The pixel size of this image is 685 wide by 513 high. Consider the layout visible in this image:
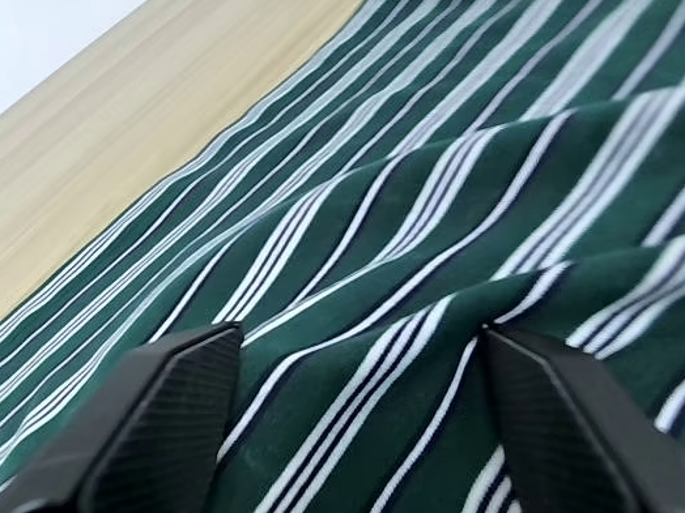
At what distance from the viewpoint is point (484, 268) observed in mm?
102

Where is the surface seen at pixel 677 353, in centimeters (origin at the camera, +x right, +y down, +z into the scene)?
(6.4, 1.8, 7.3)

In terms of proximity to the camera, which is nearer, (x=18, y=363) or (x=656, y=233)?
(x=656, y=233)

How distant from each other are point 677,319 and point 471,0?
187 millimetres

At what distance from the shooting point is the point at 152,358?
69 mm

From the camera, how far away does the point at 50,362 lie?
0.533ft

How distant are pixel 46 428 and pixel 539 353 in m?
0.159

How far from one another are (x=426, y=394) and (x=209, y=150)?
188mm

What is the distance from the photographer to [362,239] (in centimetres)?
12.4

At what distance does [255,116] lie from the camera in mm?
229

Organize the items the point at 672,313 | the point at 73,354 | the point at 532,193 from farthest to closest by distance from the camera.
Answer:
the point at 73,354 > the point at 532,193 > the point at 672,313

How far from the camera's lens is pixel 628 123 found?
103 mm

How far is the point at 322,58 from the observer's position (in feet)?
0.788

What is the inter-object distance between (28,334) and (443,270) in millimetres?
192

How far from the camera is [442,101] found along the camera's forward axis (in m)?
0.163

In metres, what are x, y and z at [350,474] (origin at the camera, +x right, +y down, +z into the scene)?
(0.002, 0.047, 0.081)

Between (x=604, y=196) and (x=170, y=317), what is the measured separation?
0.136 m

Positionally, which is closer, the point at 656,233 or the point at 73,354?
the point at 656,233

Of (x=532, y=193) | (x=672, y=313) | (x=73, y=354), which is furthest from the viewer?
(x=73, y=354)

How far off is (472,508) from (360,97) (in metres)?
0.175

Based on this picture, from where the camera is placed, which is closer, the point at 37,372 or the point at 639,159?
the point at 639,159

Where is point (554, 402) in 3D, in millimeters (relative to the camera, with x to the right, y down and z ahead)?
(34, 24, 61)

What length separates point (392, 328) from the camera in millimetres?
92
